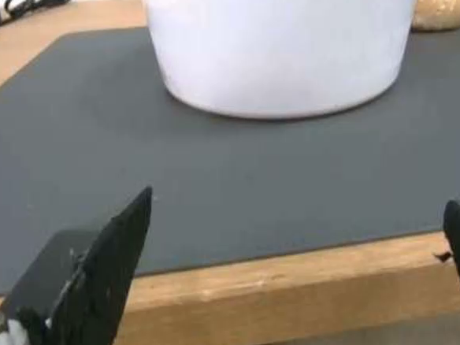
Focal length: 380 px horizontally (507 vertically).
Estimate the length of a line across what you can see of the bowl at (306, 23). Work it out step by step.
Real span ≈ 17.6 cm
Opposite edges: (147, 23), (410, 23)
Span in pixels = 410 - 147 = 263 px
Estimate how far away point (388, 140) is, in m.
0.22
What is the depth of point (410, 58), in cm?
33.3
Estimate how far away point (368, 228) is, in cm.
16.7
